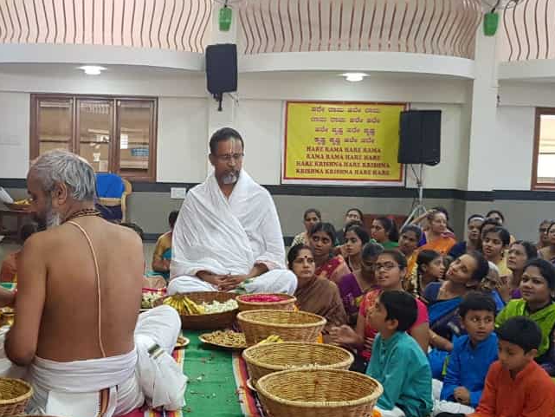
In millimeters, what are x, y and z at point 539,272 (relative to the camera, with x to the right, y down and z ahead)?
(1398, 349, 4384)

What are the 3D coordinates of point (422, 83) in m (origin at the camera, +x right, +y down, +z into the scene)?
(2.14, -1.86, 12.10)

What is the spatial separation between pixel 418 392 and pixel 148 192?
821 cm

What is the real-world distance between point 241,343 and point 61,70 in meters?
8.21

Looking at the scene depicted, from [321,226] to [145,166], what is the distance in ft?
19.5

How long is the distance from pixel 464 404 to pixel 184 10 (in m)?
8.65

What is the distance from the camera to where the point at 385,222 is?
7668 mm

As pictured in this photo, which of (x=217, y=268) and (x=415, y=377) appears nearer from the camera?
(x=415, y=377)

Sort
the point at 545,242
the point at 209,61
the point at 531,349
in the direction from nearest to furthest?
the point at 531,349 → the point at 545,242 → the point at 209,61

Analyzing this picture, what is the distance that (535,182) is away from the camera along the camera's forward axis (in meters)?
12.5

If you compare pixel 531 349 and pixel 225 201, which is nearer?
pixel 531 349

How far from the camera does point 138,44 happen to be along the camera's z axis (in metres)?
11.6

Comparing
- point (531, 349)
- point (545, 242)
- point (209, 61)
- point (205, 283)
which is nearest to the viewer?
point (531, 349)

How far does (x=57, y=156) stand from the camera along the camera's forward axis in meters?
2.61

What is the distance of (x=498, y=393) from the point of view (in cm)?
383

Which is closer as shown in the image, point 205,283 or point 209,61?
point 205,283

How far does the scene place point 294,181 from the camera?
12019 mm

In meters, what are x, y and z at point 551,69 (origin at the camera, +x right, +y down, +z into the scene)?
(3.72, -1.89, 11.30)

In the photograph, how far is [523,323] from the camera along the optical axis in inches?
143

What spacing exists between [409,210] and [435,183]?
2.04 feet

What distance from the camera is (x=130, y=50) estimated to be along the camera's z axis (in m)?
10.2

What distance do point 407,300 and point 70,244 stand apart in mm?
1892

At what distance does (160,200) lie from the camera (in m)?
11.7
